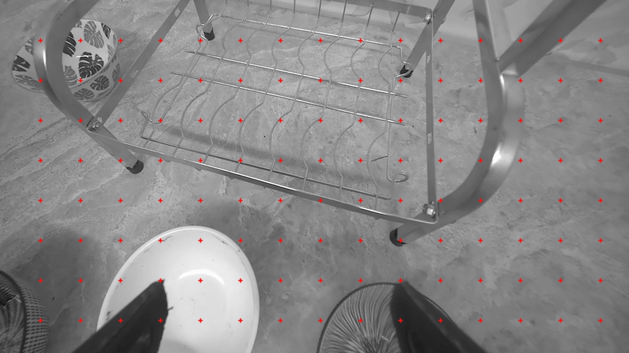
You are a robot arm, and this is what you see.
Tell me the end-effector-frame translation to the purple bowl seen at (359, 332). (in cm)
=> right: 7.1 cm, down: 13.2 cm, forward: 5.9 cm
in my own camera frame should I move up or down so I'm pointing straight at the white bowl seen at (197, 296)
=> down
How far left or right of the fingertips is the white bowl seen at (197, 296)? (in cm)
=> left: 7.6 cm
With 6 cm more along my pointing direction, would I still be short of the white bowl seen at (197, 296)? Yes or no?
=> yes
